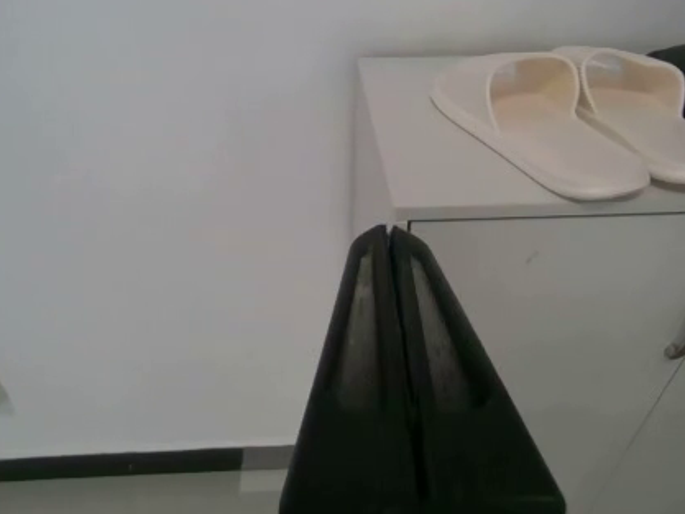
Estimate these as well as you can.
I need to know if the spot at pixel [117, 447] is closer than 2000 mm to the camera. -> Yes.
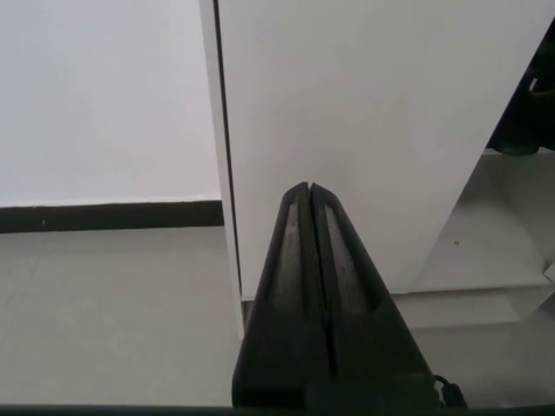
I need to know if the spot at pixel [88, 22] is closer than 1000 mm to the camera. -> Yes.
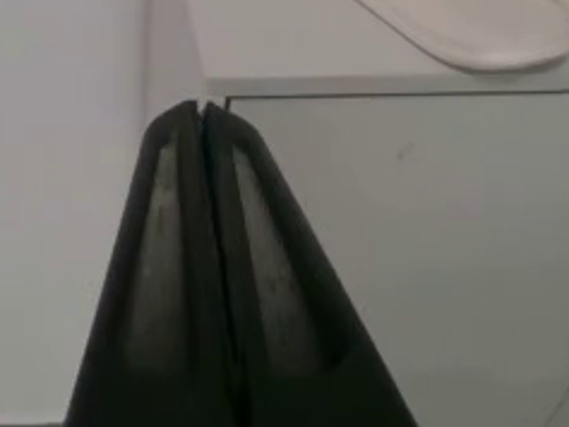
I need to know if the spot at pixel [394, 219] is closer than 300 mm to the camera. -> No.
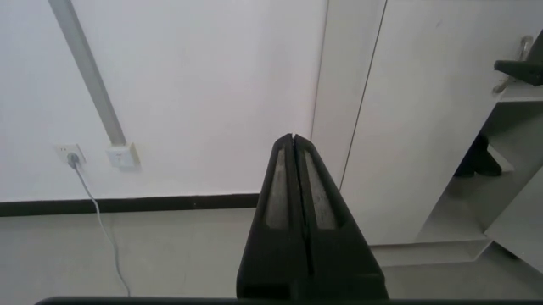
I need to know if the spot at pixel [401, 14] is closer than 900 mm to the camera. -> Yes.
